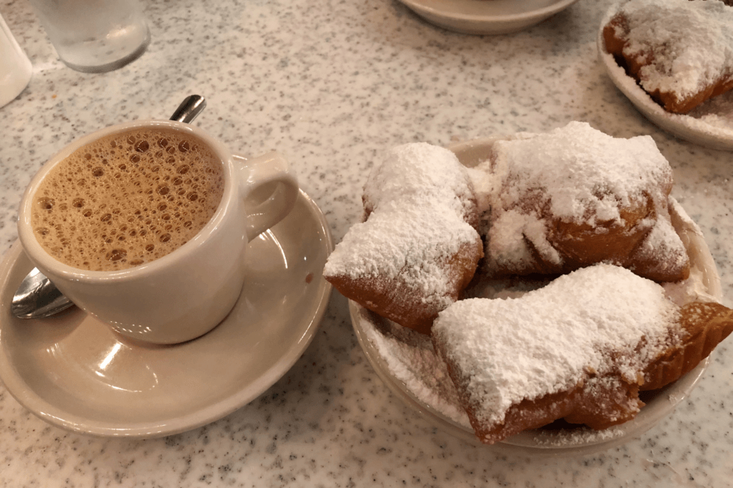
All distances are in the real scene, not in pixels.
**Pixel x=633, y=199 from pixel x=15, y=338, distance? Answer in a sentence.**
Pixel x=15, y=338 lies at a distance from pixel x=633, y=199 of about 0.276 metres.

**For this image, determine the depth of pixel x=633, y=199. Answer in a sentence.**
Along the camera's viewing axis, pixel x=633, y=199 is 0.281 metres out.

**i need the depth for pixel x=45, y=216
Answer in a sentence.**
From where the picture was taken, pixel x=45, y=216 is about 0.278 metres away.

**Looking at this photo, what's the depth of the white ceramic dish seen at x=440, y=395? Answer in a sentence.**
The white ceramic dish seen at x=440, y=395 appears at a camera distance of 0.260 metres.

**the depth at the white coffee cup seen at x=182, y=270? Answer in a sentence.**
Measured from the camera, the white coffee cup seen at x=182, y=270 is 0.264 metres away.

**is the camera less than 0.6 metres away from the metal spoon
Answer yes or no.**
Yes

